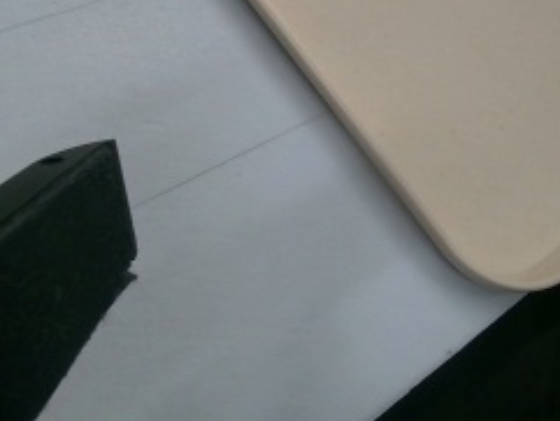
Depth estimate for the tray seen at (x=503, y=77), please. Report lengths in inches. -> about 8.9 inches
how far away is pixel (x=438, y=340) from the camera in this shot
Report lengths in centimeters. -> about 17.8 centimeters
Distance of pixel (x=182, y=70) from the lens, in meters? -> about 0.213 meters
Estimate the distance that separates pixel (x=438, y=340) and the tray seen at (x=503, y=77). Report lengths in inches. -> about 5.1 inches
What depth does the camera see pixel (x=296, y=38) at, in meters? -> about 0.216 meters
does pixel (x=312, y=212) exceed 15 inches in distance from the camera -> no
